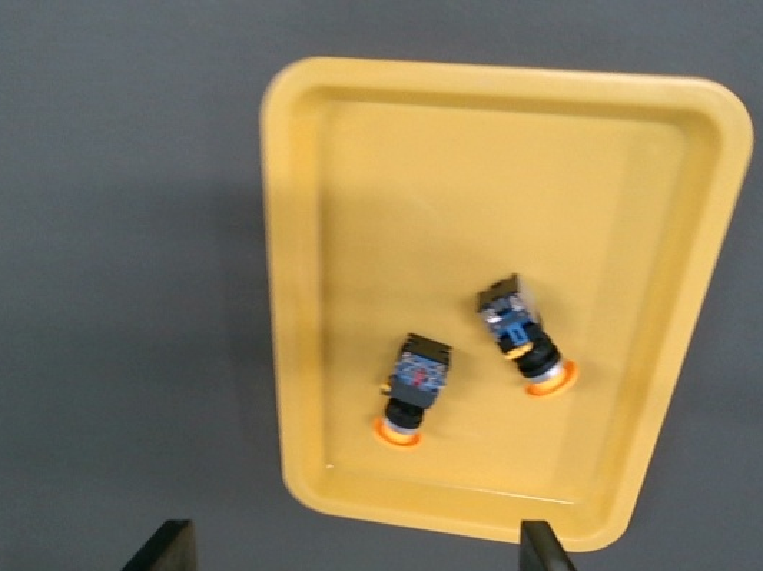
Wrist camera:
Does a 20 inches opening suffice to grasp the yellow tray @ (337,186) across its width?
Yes
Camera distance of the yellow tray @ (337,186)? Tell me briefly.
The yellow tray @ (337,186) appears at a camera distance of 0.357 metres.
